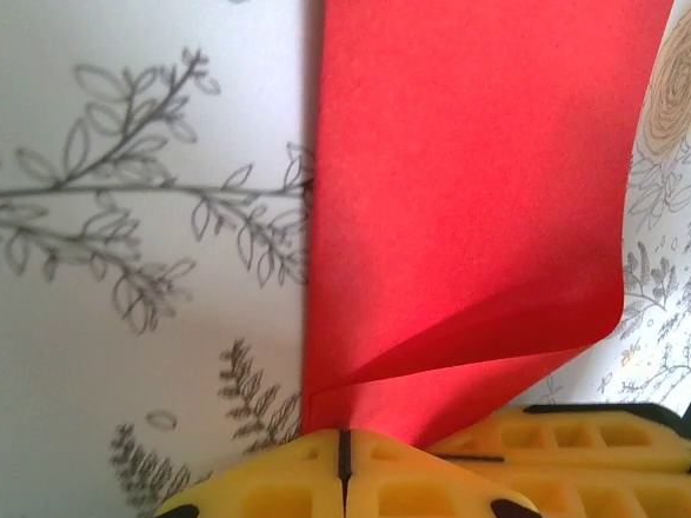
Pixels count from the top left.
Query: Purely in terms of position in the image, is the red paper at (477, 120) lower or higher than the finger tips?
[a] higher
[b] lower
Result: a
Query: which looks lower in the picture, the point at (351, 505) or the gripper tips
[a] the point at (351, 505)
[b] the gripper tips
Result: a
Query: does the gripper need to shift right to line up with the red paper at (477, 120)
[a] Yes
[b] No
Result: a
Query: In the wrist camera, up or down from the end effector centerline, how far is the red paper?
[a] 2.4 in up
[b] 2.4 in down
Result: a
